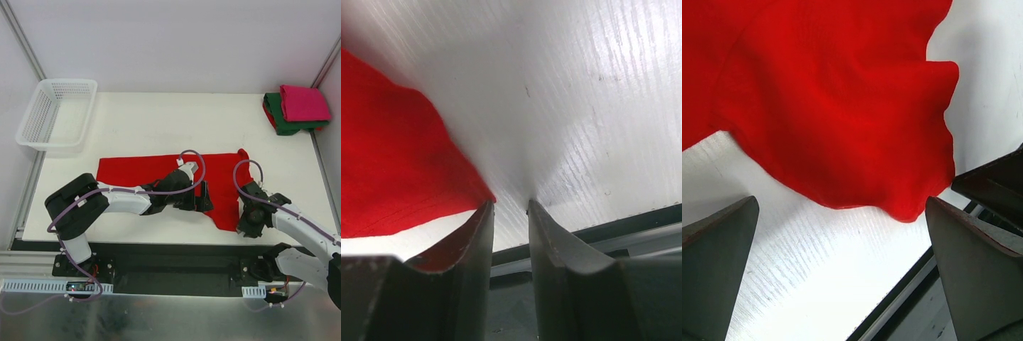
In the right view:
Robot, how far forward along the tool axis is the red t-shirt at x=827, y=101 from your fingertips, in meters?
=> around 0.050 meters
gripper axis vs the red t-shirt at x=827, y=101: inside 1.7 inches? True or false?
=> true
